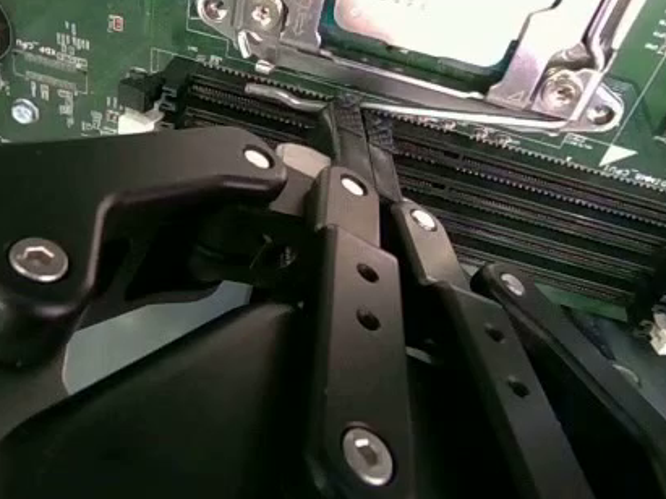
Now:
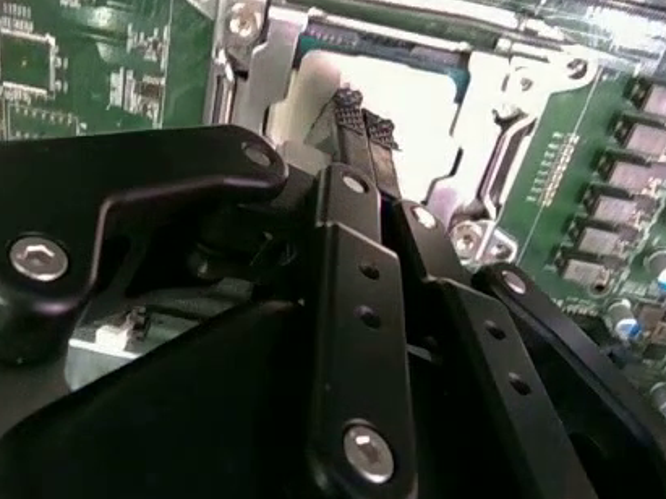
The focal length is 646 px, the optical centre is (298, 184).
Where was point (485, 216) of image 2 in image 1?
[590, 65]
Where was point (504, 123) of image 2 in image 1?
out of view
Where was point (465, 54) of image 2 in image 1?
out of view
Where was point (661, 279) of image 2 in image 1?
out of view
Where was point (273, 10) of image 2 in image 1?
out of view
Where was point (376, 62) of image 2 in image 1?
out of view
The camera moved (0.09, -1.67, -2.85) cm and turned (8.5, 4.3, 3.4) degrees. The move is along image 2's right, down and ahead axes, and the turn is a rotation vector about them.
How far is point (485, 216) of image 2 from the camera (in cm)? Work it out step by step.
Match in image 1: (590, 65)
Lens distortion: small
With the camera's turn undone = (590, 65) rotated by (-8.5, -4.3, -3.4) degrees = (525, 149)
Shift in y = 149 - 216 = -67 px
Pixels from centre = 149 - 184 = -35 px
Depth = (focal length * move down - pixels from centre * move ahead) / shift = (646 * (-1.67) - (-35) * (-2.85)) / (-67) = (-1078.82 - 99.75) / (-67) = -1178.57 / (-67) = 17.6 cm
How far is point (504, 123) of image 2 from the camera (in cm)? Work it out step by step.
Match in image 1: out of view, so can't triangulate
Depth by eye ≈ 16.1 cm
